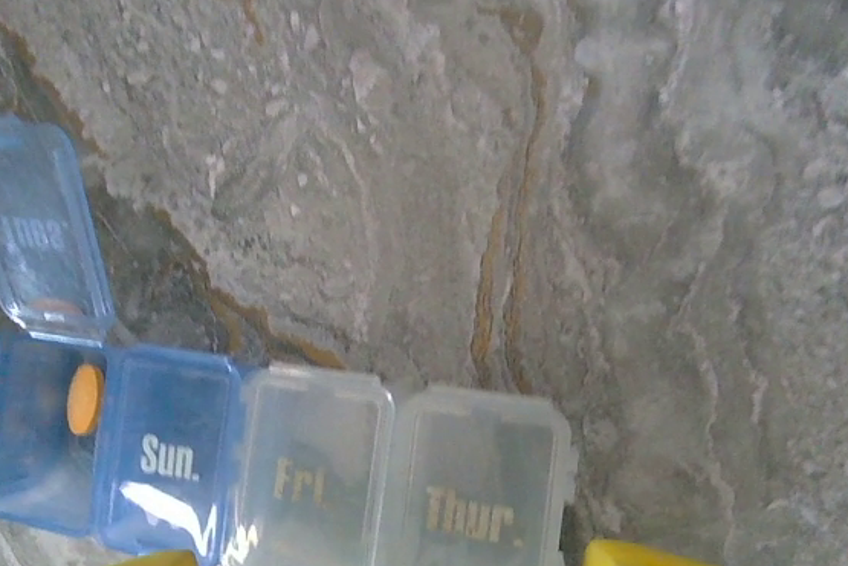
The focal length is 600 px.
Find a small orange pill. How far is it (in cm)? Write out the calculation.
Pixel: (84, 400)
Edge pixels: (79, 435), (89, 364)
Apparent span = √((89 - 79)² + (435 - 364)²) = 72 px
Real span ≈ 1.6 cm
Distance from the camera = focal length × real span / apparent span = 600 × 1.6 / 72 = 13.3 cm
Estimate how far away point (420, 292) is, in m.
0.123
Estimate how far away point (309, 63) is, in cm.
13.2
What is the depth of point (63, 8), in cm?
15.0
